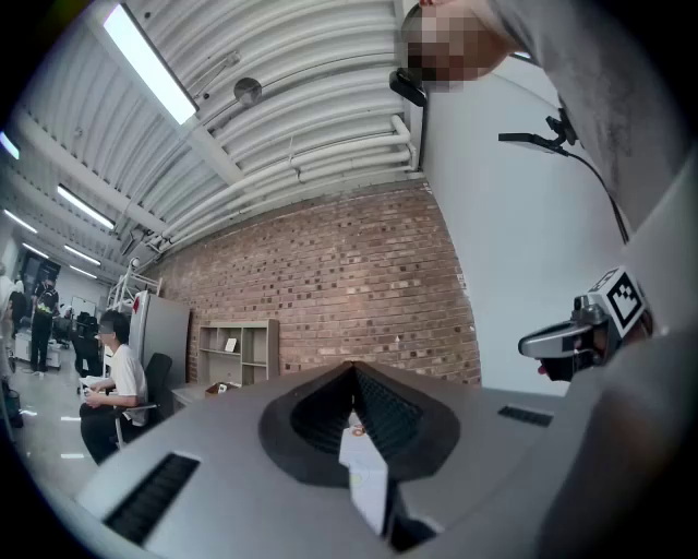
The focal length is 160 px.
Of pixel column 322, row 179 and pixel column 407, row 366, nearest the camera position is pixel column 407, row 366.
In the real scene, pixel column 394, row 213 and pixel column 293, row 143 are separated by 1.22 meters, point to point.
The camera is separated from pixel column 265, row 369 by 1.10 meters.
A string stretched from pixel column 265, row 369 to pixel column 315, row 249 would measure 1.05 meters.
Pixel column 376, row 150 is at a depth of 1.21 meters.
